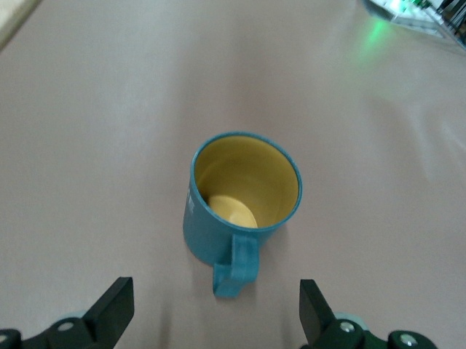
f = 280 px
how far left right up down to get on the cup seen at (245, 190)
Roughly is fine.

Move 2 cm right and 4 cm up to align with the cup seen at (245, 190).

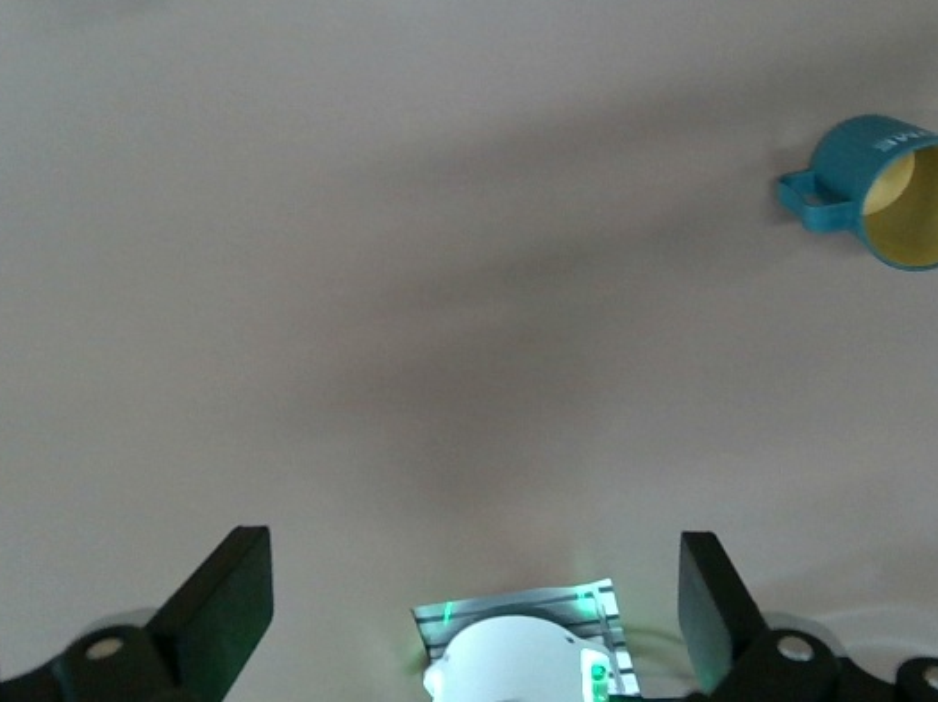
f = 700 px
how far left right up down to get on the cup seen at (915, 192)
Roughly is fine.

Move 29 cm right and 10 cm up to align with the cup seen at (915, 192).

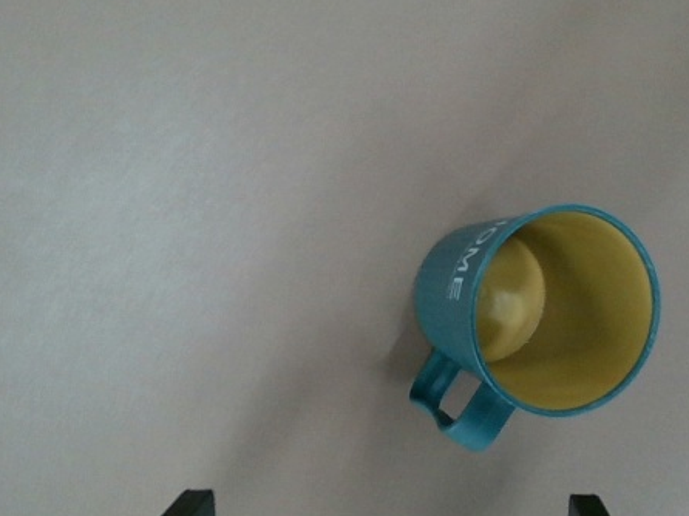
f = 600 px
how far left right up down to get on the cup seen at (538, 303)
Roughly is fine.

Move 7 cm right and 3 cm up to align with the cup seen at (538, 303).

